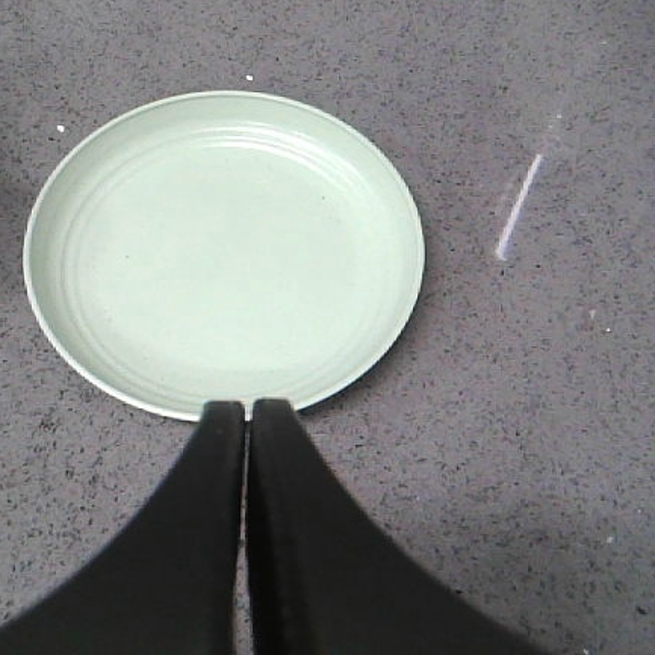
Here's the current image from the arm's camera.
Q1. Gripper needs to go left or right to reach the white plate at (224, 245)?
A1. left

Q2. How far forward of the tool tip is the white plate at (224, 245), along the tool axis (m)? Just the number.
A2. 0.27

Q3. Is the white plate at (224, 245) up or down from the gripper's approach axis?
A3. down

